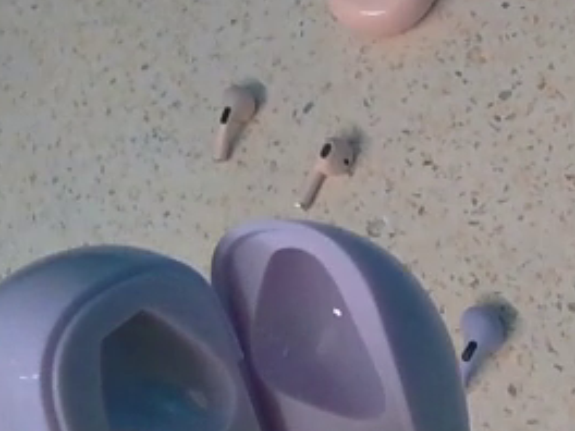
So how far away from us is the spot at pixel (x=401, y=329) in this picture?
The depth is 3.4 inches.

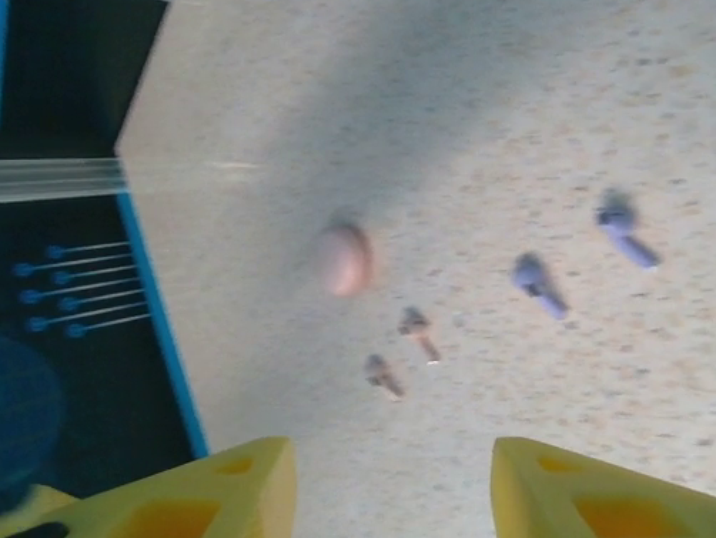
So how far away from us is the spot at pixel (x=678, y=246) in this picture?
The depth is 8.8 inches.

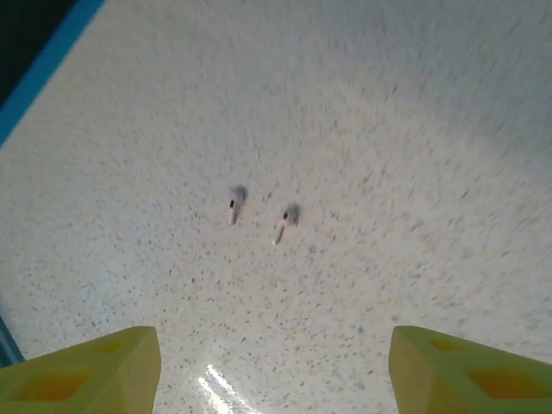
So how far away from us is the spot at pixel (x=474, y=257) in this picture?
The depth is 11.1 inches.

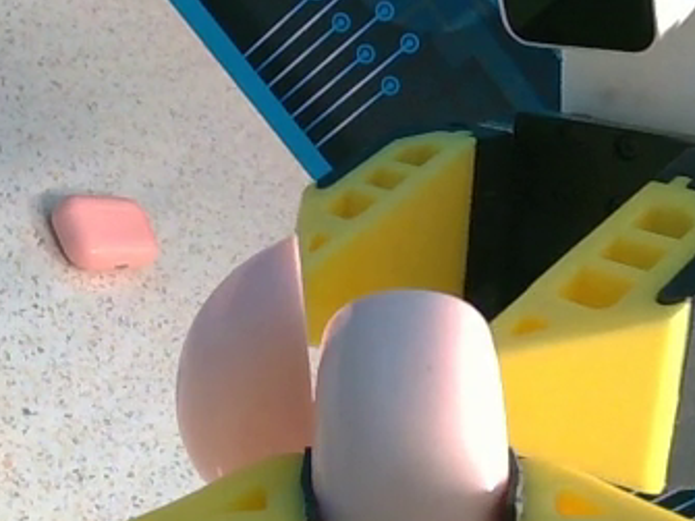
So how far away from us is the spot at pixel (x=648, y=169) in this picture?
The depth is 7.0 inches.

